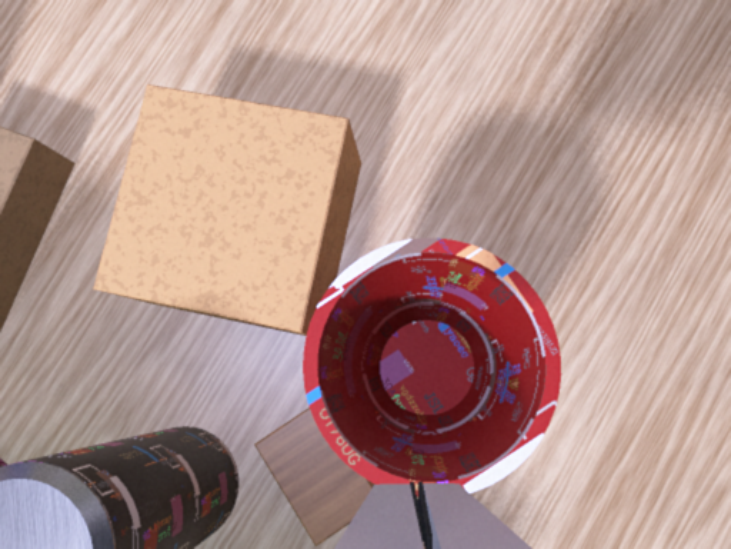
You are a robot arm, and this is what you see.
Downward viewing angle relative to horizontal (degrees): 80 deg
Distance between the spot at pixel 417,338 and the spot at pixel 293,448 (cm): 8 centimetres
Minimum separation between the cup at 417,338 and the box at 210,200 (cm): 2 centimetres
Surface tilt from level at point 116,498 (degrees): 90 deg
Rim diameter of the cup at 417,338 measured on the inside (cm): 7 centimetres
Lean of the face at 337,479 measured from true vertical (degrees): 90 deg
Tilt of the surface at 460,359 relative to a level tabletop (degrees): 0 deg
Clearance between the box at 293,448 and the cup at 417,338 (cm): 2 centimetres
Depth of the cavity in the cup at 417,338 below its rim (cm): 11 centimetres
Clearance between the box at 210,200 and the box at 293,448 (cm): 3 centimetres
